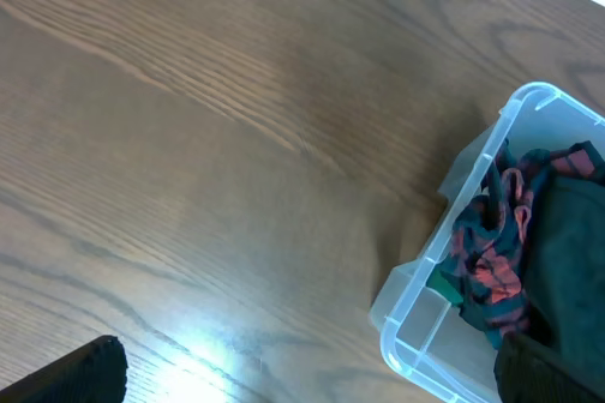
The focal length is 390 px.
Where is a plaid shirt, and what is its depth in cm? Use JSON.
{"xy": [480, 268], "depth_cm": 32.8}
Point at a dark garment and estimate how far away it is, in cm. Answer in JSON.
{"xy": [603, 277], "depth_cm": 30.3}
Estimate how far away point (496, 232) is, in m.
0.296
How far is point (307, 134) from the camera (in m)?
0.456
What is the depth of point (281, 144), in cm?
45.3
